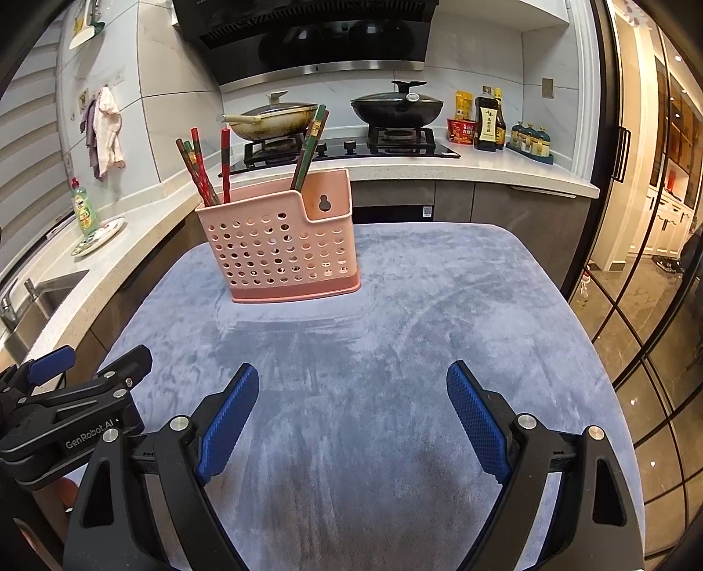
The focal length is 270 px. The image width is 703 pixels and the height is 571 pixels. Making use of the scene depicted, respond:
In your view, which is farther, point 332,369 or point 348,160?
point 348,160

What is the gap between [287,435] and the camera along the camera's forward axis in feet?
0.697

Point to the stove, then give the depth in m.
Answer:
(352, 147), 0.735 m

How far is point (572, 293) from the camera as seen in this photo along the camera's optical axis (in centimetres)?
93.8

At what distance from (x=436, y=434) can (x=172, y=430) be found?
19.9 cm

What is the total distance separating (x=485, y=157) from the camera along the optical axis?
0.736m

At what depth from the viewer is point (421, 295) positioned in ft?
1.097

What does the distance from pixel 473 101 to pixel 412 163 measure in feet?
2.363

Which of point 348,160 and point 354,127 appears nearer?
point 348,160

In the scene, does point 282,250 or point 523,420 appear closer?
point 523,420

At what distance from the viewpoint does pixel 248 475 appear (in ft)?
0.596

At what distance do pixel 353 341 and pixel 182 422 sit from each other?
0.227 meters

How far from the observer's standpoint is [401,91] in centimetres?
70.7

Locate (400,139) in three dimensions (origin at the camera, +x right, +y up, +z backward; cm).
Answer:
(16.4, 54.0, -82.7)

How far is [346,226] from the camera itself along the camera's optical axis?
0.298 m

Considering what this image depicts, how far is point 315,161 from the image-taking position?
715mm

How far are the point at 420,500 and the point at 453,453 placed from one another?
49 mm

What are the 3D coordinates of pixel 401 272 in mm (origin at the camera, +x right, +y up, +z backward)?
(67, 32, -374)
